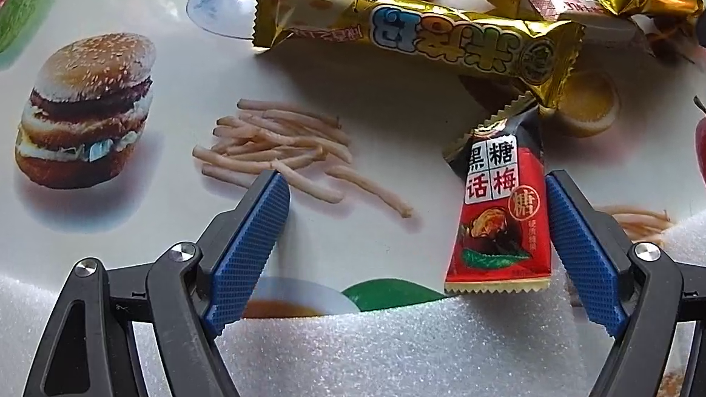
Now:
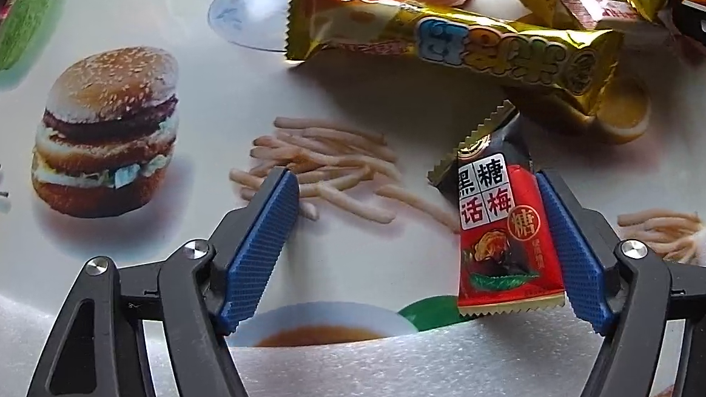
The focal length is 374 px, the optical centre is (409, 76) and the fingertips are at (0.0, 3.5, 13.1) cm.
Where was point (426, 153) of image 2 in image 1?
[381, 137]
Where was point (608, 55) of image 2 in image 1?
[568, 47]
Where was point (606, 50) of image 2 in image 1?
[565, 41]
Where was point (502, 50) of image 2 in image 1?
[454, 37]
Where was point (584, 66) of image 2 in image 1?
[541, 55]
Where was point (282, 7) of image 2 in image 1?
out of view
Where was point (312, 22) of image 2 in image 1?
[276, 10]
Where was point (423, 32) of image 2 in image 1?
[377, 19]
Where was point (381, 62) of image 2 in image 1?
[341, 49]
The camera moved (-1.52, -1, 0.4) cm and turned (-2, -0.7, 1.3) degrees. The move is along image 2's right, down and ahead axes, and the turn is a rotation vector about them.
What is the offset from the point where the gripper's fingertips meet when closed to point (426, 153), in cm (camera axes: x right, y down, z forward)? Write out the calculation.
Same point in image 1: (381, 137)
Lens distortion: small
Without the rotation = (381, 137) rotated by (2, 0.7, -1.3) degrees = (387, 124)
Disparity in x = 387 − 426 = -39 px
Pixels from centre = 387 − 409 = -22 px
Depth = (focal length × move right − pixels from centre × move ahead) / disparity = (374 × (-1.52) − (-22) × 0.4) / (-39) = (-568.48 − (-8.8)) / (-39) = -559.68 / (-39) = 14.4 cm
Right of the camera = (x − centre x) × depth / focal length = (426 − 409) × 14.4 / 374 = 0.7 cm
Down from the camera = (y − centre y) × depth / focal length = (153 − 76) × 14.4 / 374 = 3.0 cm
From the fingertips = (right, down, depth) − fingertips = (0.7, 3.0, 14.4) − (0.0, 3.5, 13.1) = (0.7, -0.5, 1.3) cm
Between the fingers? maybe
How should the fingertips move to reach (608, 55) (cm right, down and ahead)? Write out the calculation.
Same point in image 1: (568, 47)
Lens distortion: too large to triangulate
Depth ≈ 13.5 cm
Right of the camera ≈ 8.0 cm
Down from the camera ≈ -0.8 cm
From the fingertips = (right, down, depth) − fingertips = (8.0, -0.8, 13.5) − (0.0, 3.5, 13.1) = (8.0, -4.3, 0.4) cm
Between the fingers? no
